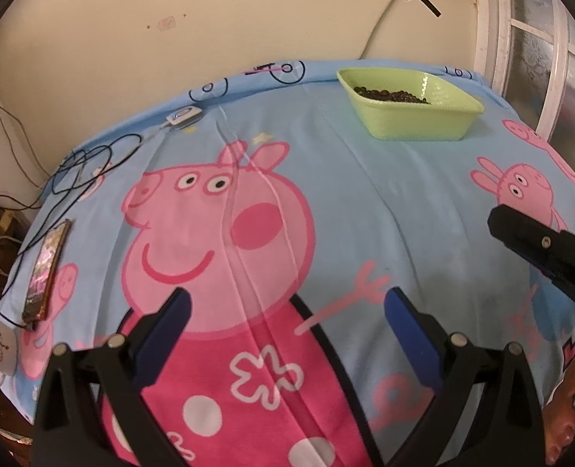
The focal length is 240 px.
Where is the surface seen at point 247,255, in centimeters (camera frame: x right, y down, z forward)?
(-3.0, 1.6, 17.3)

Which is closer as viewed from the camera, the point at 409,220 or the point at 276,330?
the point at 276,330

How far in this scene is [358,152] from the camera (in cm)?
23.0

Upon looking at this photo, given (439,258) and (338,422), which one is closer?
(338,422)

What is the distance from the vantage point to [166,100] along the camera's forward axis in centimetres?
39.5

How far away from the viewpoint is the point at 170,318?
0.285 ft

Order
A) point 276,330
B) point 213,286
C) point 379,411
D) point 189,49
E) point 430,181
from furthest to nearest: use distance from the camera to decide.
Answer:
1. point 189,49
2. point 430,181
3. point 213,286
4. point 276,330
5. point 379,411

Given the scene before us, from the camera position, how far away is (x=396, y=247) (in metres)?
0.157

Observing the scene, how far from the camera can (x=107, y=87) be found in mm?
329

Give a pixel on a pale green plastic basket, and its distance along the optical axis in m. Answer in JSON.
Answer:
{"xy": [410, 117], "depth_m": 0.201}

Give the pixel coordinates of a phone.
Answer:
[46,269]

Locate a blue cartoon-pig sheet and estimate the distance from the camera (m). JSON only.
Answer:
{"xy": [360, 200], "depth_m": 0.189}

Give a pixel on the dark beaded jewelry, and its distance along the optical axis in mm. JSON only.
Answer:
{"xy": [393, 94], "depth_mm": 292}

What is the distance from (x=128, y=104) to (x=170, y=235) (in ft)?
1.377

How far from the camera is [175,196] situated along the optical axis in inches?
9.19

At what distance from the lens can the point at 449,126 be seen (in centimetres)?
20.4

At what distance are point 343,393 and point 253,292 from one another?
87 millimetres

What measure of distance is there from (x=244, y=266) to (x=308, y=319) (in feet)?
0.198

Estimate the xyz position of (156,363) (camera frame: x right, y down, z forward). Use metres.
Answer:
(-0.049, 0.049, 0.069)

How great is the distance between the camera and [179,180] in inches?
9.86

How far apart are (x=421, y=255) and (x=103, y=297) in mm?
270
